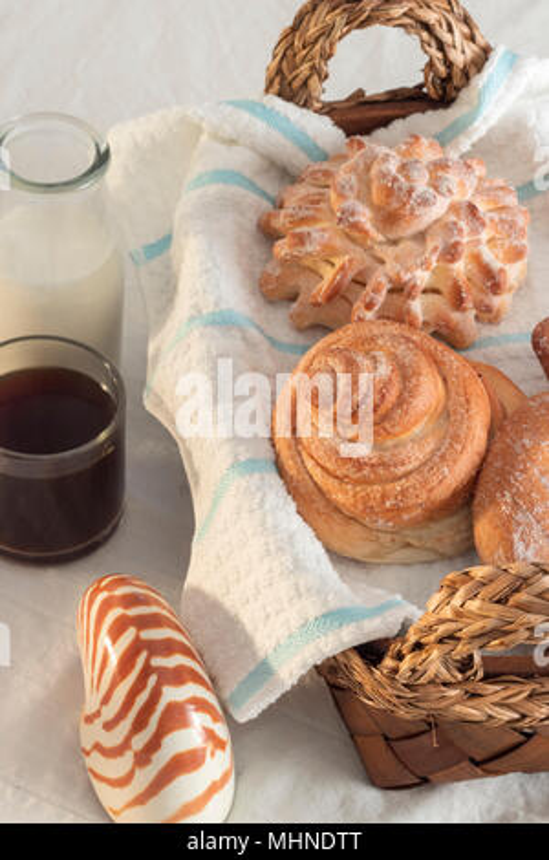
### Looking at this photo, what's the depth of the sugar-dusted sweet bread at (398, 240)?
96.4 cm

### Give an estimate of the overall length of the sugar-dusted sweet bread at (398, 240).
12.2 cm

### How wide does the hand have to open to take the cinnamon roll at (383, 443)?
10.4 cm

### Grasp planning: width of the striped seashell at (149, 710)?
5.7 cm

### Now find how far the striped seashell at (149, 710) is from the sugar-dusted sweet bread at (398, 240).
25.2 cm

